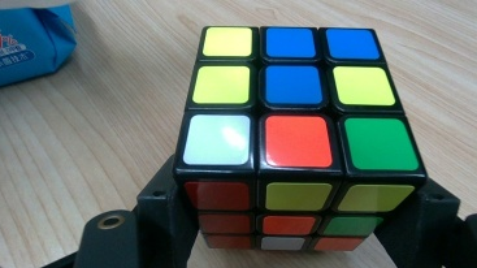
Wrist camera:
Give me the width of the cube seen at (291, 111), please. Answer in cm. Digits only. 4.9
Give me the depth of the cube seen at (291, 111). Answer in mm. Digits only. 63
